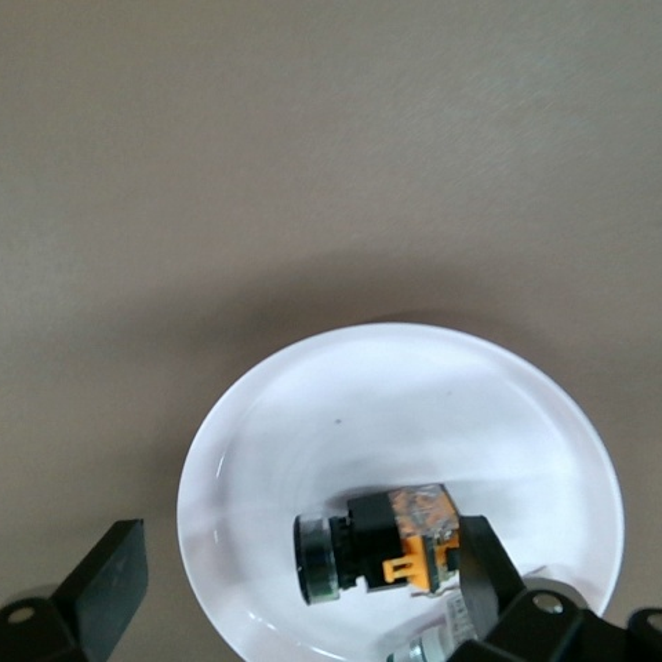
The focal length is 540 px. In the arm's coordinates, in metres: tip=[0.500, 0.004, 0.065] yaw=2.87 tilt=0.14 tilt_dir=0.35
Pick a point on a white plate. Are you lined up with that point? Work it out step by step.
White plate: at (359, 410)
Spot straight below the gripper: (329, 437)
Error right in the image: about 0.013 m
Error up in the image: about 0.013 m
Image right, in the arm's axes = (cos(yaw), sin(yaw)) = (cos(2.87), sin(2.87)) = (-0.963, 0.268)
Image up, in the arm's axes = (-sin(yaw), cos(yaw)) = (-0.268, -0.963)
Move = error right * image right + error up * image up = 0.013 * (-0.963, 0.268) + 0.013 * (-0.268, -0.963) = (-0.016, -0.009) m
New position = tip + move = (0.500, 0.004) + (-0.016, -0.009) = (0.484, -0.005) m
Length of the move = sqrt((-0.016)^2 + (-0.009)^2) = 0.018 m
Lined up (within 0.02 m)? 0.018 < 0.02, so yes
